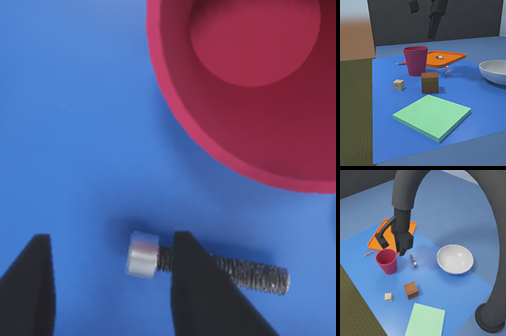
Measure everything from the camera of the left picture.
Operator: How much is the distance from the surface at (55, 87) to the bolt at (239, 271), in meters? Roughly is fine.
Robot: Around 0.11 m.
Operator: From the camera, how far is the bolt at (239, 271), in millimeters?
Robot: Maybe 200 mm.
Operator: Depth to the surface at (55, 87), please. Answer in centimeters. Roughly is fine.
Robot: The camera is 19 cm from the surface at (55, 87).
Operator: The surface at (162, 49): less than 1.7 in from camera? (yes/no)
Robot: no
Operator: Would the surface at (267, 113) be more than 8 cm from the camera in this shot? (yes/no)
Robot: yes
